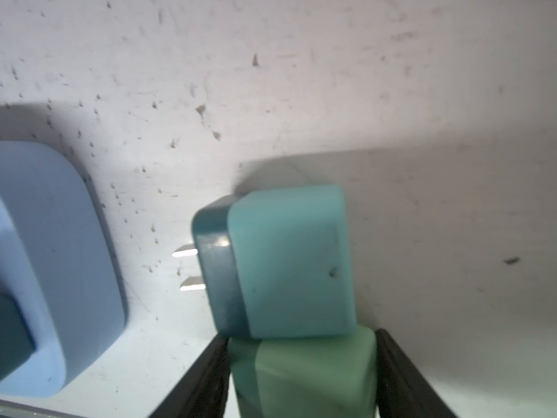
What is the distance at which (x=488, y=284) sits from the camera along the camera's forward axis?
0.078 meters

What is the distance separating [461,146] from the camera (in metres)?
0.070

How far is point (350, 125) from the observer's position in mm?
77

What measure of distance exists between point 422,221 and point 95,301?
135 mm

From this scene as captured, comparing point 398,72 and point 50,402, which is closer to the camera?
point 398,72

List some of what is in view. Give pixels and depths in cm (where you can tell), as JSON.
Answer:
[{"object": "blue socket block", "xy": [43, 252], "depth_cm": 9.9}, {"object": "green plug", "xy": [306, 379]}, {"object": "teal plug", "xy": [290, 260]}]

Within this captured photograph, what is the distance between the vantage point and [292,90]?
0.259 feet

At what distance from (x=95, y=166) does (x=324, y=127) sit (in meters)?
0.096

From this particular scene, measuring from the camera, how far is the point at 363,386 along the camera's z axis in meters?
0.069

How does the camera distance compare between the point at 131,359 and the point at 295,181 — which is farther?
the point at 131,359

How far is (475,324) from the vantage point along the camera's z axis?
0.083 m

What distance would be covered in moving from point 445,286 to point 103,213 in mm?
142

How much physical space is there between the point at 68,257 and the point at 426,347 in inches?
5.65

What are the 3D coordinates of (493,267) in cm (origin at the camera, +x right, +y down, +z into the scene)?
(7.3, 1.9, 7.6)

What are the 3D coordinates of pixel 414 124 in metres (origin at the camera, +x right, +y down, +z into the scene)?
(0.043, -0.025, 0.072)

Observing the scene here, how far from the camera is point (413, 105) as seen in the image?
7.0cm

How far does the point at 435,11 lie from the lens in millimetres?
63

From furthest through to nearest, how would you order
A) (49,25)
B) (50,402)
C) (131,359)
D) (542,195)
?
1. (50,402)
2. (131,359)
3. (49,25)
4. (542,195)
